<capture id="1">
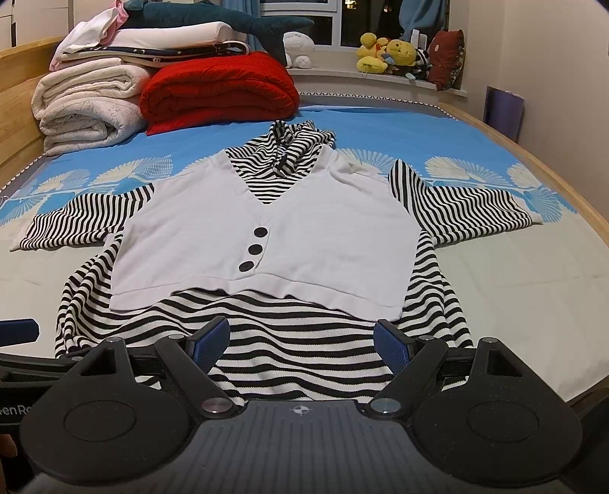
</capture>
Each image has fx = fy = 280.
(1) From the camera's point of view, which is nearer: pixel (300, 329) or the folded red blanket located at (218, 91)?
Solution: Pixel (300, 329)
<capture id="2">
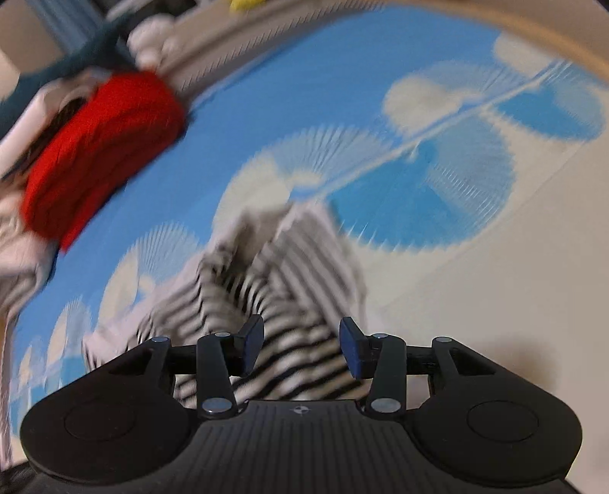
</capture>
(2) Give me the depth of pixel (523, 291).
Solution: ~8.0 inches
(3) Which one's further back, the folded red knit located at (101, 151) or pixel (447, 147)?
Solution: The folded red knit located at (101, 151)
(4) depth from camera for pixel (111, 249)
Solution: ~20.8 inches
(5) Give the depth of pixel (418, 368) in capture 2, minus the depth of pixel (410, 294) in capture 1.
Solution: -9.3 inches
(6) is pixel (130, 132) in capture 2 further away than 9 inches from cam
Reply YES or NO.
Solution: YES
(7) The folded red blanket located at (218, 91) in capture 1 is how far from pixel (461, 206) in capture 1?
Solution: ~32.3 inches
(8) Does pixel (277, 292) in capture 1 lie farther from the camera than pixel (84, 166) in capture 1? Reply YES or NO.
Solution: NO
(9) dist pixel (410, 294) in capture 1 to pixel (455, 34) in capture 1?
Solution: ~61.7 inches
